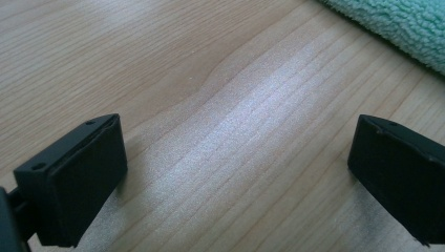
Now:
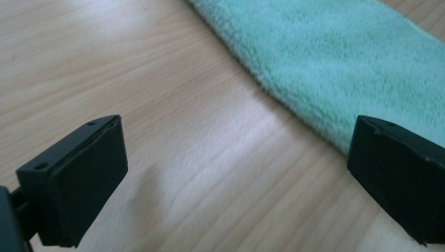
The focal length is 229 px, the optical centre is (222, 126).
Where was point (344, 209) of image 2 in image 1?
[380, 85]
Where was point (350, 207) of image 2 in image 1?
[386, 83]
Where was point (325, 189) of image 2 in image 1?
[360, 68]
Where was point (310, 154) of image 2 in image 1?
[343, 40]
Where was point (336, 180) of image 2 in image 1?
[371, 61]
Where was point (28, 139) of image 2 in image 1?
[66, 26]
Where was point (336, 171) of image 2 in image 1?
[371, 54]
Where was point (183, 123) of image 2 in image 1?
[214, 13]
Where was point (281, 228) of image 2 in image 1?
[317, 99]
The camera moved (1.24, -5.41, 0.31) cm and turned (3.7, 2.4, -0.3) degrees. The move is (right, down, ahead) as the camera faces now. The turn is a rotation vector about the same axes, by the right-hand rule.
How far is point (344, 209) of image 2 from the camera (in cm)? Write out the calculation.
Same point in image 1: (380, 85)
Lens distortion: small
Corrected for the turn = (380, 85) rotated by (-3.7, -2.4, 0.3) degrees = (365, 102)
Parallax in y = 102 - 209 = -107 px
Pixels from centre = 102 - 126 = -24 px
Depth = (focal length * move down - pixels from centre * move ahead) / parallax = (229 * (-5.41) - (-24) * 0.31) / (-107) = (-1238.89 - (-7.44)) / (-107) = -1231.45 / (-107) = 11.5 cm
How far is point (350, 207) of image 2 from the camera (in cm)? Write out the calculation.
Same point in image 1: (386, 83)
Lens distortion: small
Corrected for the turn = (386, 83) rotated by (-3.7, -2.4, 0.3) degrees = (371, 100)
Parallax in y = 100 - 207 = -107 px
Pixels from centre = 100 - 126 = -26 px
Depth = (focal length * move down - pixels from centre * move ahead) / parallax = (229 * (-5.41) - (-26) * 0.31) / (-107) = (-1238.89 - (-8.06)) / (-107) = -1230.83 / (-107) = 11.5 cm
